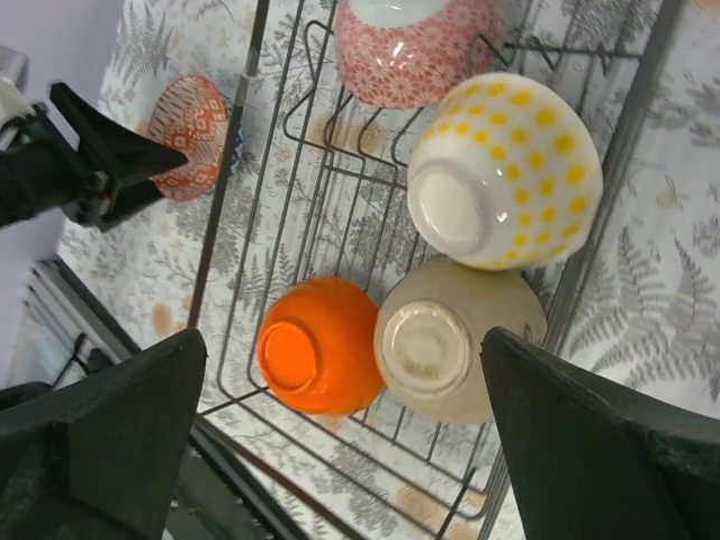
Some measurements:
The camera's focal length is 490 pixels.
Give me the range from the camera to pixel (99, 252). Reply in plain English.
About 0.640 metres.
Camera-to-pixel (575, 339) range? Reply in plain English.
Looks like 0.331 metres.
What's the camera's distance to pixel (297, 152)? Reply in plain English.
I'd say 0.455 metres.
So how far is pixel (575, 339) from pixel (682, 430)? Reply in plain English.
Roughly 0.281 metres.
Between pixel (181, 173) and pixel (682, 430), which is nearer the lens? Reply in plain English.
That's pixel (682, 430).
